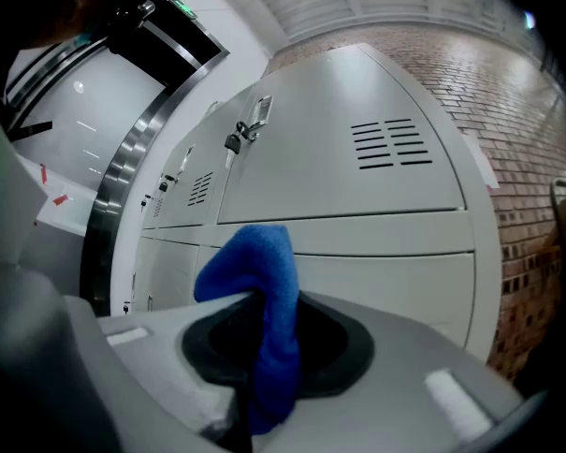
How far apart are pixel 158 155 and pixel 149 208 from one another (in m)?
0.29

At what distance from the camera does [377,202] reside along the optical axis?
0.10 meters

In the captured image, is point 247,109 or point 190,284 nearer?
point 190,284

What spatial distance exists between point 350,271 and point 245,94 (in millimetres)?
480

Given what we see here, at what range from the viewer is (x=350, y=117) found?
0.13 metres

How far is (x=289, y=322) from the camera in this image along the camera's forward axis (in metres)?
0.09

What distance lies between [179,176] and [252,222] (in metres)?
0.36

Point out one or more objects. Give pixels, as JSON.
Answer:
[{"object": "brick wall", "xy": [528, 103]}]

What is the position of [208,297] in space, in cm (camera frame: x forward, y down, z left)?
(10.3, 5.9, 6.2)

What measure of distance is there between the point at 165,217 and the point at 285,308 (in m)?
0.39

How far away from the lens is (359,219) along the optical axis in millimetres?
101

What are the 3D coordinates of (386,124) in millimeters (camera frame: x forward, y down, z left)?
(104, -103, -106)

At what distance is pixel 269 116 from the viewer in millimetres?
200

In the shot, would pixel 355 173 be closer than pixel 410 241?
No

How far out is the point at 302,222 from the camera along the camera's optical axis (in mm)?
123

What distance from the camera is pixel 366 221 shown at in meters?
0.10

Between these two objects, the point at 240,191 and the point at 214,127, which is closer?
the point at 240,191

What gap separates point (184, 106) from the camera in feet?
1.93
